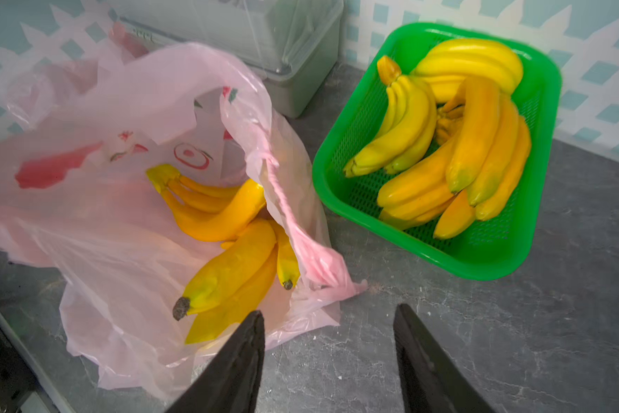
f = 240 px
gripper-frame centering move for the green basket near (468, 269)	right 15.5 cm, down 9.4 cm
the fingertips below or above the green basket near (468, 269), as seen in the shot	below
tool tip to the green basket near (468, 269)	22.7 cm
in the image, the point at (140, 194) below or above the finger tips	above
